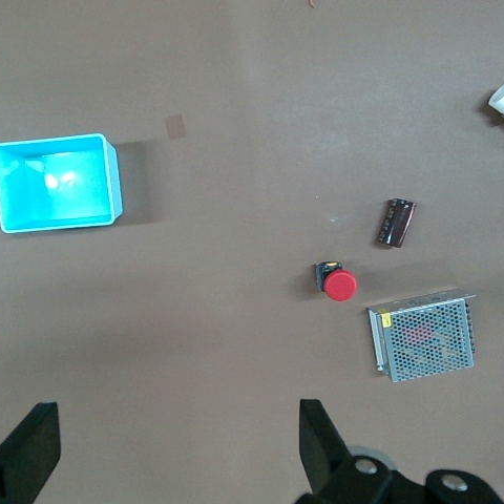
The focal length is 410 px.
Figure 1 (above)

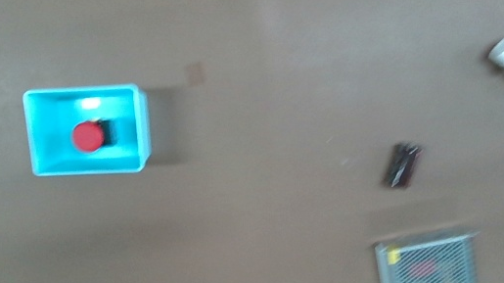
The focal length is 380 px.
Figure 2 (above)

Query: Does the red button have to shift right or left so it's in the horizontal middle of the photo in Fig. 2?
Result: right
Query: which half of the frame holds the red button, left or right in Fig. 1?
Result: right
